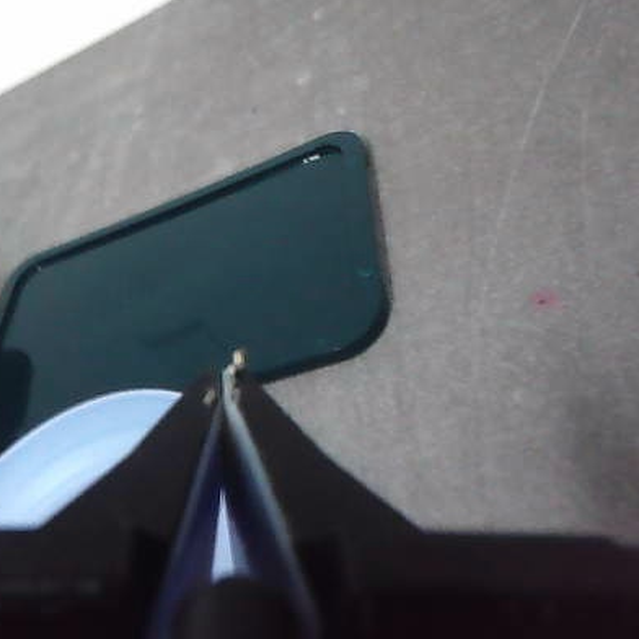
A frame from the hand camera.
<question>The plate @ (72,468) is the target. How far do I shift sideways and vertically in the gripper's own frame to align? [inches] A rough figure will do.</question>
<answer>left: 3 in and down: 6 in</answer>
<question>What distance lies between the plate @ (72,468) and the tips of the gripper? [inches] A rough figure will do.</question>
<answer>10 in</answer>
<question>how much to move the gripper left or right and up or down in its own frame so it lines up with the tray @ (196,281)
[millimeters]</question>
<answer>left: 15 mm and down: 95 mm</answer>
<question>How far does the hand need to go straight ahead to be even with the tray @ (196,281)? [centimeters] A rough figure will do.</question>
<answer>27 cm</answer>
